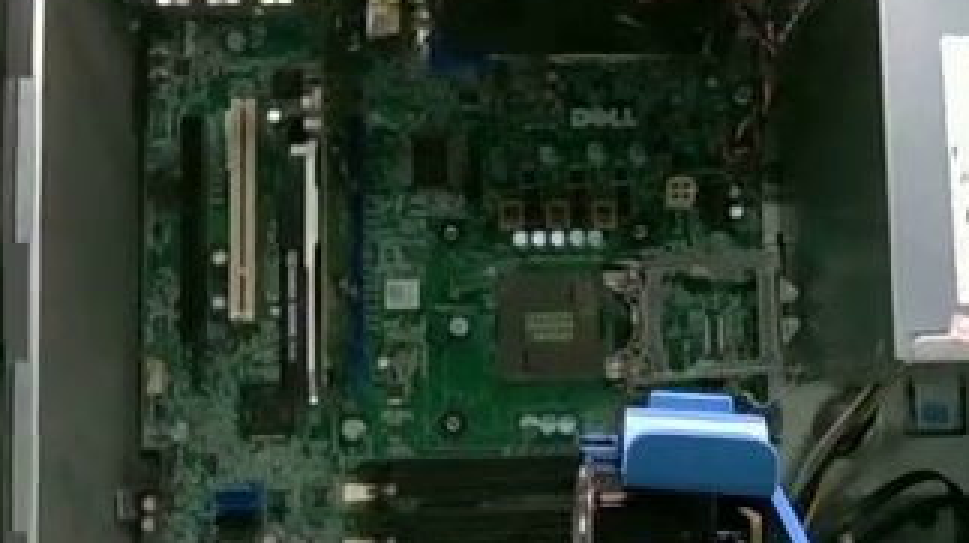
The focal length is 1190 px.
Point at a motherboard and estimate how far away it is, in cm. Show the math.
Pixel: (427, 256)
Endpoints: (141, 313), (777, 319)
Size in the image = √((777 − 141)² + (319 − 313)²) = 636 px
Real size ≈ 24.5 cm
Depth = focal length × real size ÷ size in the image = 1190 × 24.5 ÷ 636 = 45.8 cm
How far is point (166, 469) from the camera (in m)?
0.449
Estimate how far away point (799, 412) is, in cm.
48.1
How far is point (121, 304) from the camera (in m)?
0.439
